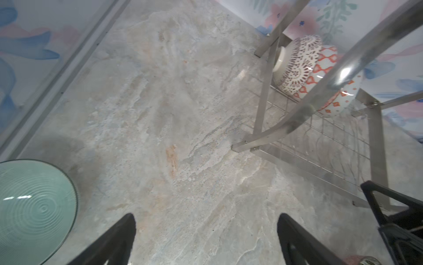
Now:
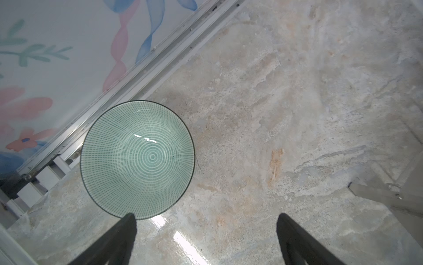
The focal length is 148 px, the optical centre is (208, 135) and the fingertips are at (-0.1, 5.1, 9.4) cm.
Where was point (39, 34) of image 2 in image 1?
out of view
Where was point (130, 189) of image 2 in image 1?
[22, 250]
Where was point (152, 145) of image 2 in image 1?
[39, 198]
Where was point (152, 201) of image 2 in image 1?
[54, 247]
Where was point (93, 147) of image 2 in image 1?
out of view
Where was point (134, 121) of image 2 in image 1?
[2, 185]
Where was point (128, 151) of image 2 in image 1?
[8, 217]
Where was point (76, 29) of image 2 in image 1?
out of view
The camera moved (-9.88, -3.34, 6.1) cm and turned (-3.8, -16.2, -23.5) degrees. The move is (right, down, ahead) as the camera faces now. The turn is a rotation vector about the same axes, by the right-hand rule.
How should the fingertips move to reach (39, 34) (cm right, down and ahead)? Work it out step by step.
In image 1: out of view, so can't triangulate
Depth by eye ≈ 13.4 cm
Right of the camera ≈ -15.3 cm
Down from the camera ≈ -8.6 cm
Offset = (right, down, depth) − fingertips = (-15.3, -8.6, 13.4) − (-0.1, 5.1, 9.4) = (-15.2, -13.7, 4.0) cm
Between the fingers? no
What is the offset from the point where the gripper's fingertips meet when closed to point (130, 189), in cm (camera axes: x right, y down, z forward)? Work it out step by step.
In image 1: (22, 250)
Lens distortion: small
With the camera's turn undone = (22, 250) rotated by (3.8, 16.2, 23.5) degrees = (88, 156)
Disparity in x = 88 − 130 = -42 px
Pixels from centre = 88 − 208 = -120 px
Depth = (focal length × move right − pixels from centre × move ahead) / disparity = (148 × (-9.88) − (-120) × 6.1) / (-42) = (-1462.24 − (-732)) / (-42) = -730.24 / (-42) = 17.4 cm
Right of the camera ≈ -9.1 cm
Down from the camera ≈ 5.8 cm
Offset = (right, down, depth) − fingertips = (-9.1, 5.8, 17.4) − (-0.1, 5.1, 9.4) = (-9.0, 0.7, 8.0) cm
Between the fingers? no
